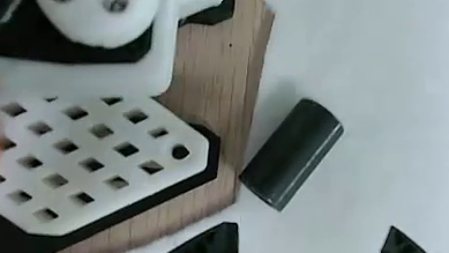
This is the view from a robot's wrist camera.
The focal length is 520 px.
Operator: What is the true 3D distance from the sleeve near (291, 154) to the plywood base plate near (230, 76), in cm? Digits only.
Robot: 3.7
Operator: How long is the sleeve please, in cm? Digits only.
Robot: 3.5
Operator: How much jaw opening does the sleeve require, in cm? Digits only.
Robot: 1.8
